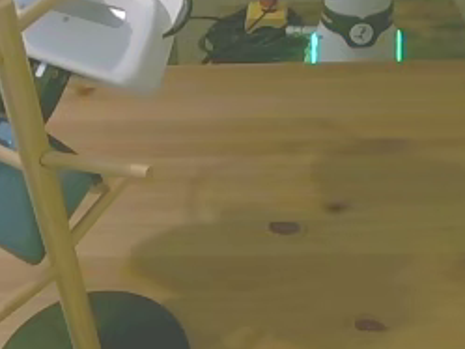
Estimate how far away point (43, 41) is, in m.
0.545
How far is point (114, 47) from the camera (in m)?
0.522
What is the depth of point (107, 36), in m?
0.528
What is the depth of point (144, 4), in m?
0.525
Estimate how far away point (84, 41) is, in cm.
53.3
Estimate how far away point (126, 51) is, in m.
0.518
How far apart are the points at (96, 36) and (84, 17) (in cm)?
2.0
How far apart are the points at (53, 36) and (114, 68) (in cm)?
6.3
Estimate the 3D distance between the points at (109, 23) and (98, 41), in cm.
1.6
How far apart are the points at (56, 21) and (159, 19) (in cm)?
8.3
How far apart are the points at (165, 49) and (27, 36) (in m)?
0.107
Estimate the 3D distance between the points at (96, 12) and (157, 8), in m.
0.051
